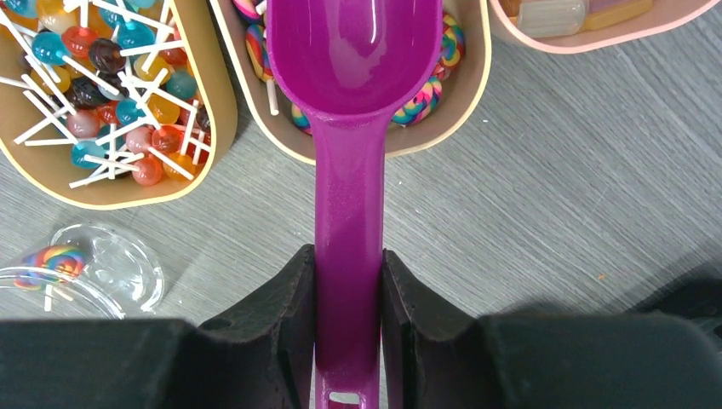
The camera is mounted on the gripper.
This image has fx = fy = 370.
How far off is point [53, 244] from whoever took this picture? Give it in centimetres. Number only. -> 23.9
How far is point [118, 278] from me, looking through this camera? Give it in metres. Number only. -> 0.250
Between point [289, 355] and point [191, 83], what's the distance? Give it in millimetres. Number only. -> 154
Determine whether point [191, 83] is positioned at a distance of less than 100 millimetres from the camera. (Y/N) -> N
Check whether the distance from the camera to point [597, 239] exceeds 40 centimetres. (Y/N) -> N
